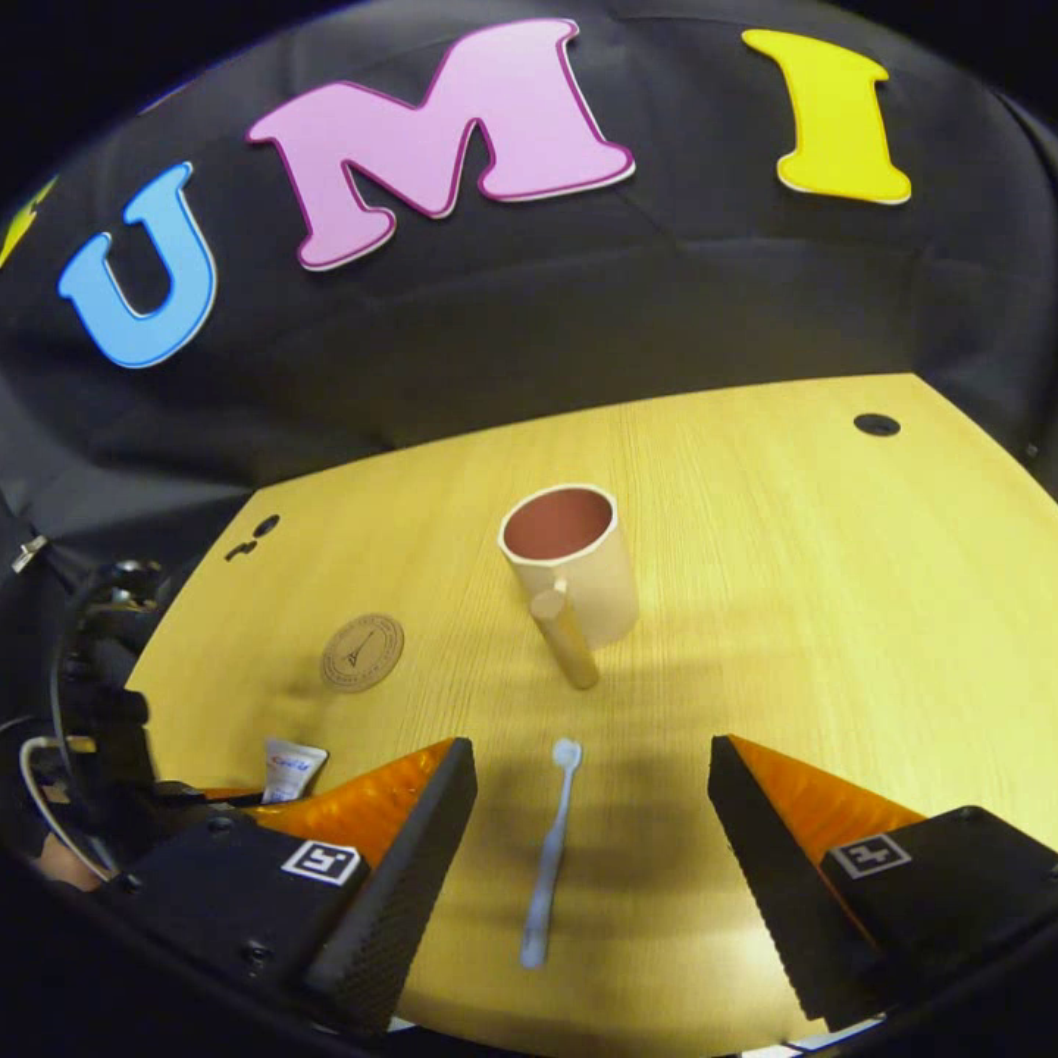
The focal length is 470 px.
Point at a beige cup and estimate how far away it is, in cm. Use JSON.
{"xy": [559, 534], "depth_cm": 32.8}
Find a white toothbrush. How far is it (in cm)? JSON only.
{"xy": [565, 754], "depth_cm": 26.0}
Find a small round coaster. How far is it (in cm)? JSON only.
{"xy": [369, 641], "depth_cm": 37.9}
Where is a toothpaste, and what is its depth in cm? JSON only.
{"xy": [297, 758], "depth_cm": 28.4}
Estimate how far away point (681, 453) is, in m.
0.475
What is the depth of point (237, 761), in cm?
29.6
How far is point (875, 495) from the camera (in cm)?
35.4
